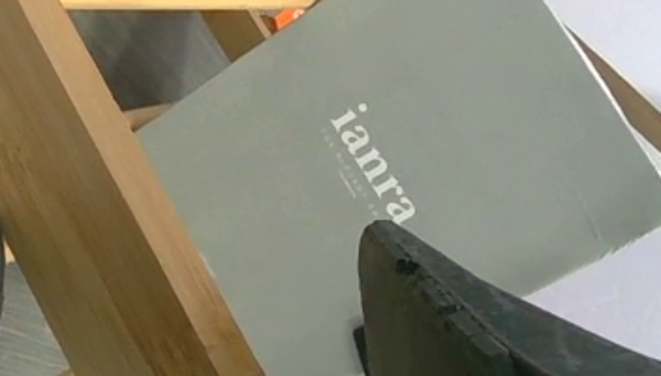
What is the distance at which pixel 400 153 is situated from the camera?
36.8cm

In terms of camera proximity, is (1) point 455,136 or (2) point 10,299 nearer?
(1) point 455,136

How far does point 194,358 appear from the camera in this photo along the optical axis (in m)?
0.124

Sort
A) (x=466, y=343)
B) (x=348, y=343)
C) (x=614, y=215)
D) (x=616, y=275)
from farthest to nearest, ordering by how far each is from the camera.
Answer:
(x=616, y=275), (x=348, y=343), (x=614, y=215), (x=466, y=343)

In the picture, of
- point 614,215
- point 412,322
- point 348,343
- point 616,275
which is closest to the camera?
point 412,322

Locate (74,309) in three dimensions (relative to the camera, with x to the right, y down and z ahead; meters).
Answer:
(-0.043, 0.020, 0.133)

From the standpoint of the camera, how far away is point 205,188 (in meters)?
0.407

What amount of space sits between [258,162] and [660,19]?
1.625 feet

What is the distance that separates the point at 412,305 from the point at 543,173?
0.806 ft

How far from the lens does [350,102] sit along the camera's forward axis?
1.221ft

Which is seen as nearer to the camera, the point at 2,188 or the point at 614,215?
the point at 2,188

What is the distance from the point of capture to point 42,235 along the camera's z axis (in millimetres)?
133

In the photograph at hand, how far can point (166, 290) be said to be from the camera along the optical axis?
0.407 feet

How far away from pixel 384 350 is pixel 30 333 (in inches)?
14.09

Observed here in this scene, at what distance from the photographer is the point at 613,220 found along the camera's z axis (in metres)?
0.342

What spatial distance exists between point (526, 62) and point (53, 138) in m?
0.251

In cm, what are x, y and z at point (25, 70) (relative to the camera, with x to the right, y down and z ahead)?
(-5.1, -2.0, 12.9)

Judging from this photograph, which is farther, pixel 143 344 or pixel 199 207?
pixel 199 207

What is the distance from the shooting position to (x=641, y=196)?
1.153 feet

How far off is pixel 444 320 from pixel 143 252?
49mm

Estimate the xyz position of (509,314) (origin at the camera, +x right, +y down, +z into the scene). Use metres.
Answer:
(0.020, 0.014, 0.100)

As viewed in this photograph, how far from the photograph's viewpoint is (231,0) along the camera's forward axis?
0.298 metres

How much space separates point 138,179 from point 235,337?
0.029 meters
